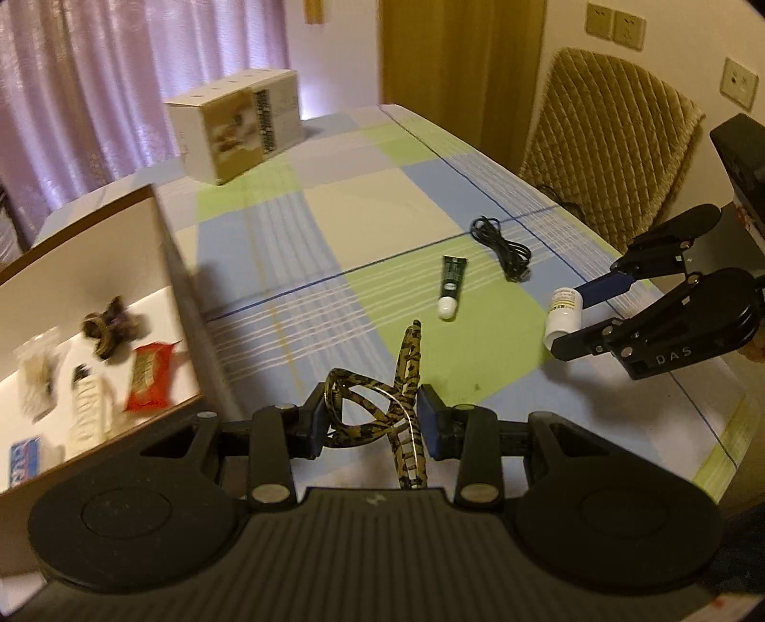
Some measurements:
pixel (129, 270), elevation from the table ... 43mm
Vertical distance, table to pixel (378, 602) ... 186mm
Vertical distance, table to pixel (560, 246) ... 0mm
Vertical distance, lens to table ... 240mm
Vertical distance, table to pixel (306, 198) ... 0mm
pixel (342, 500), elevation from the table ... 174mm
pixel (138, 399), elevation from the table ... 22mm
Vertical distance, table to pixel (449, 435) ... 141mm
